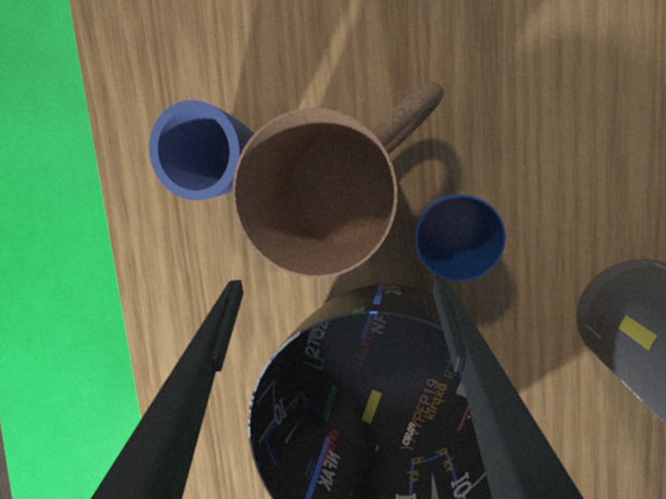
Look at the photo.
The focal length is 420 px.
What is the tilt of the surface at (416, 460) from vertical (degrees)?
12 degrees
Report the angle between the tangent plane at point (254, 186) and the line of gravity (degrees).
2 degrees
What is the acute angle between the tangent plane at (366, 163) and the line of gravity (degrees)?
90 degrees
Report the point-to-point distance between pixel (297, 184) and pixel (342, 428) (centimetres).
16.6 centimetres
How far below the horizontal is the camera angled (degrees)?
75 degrees
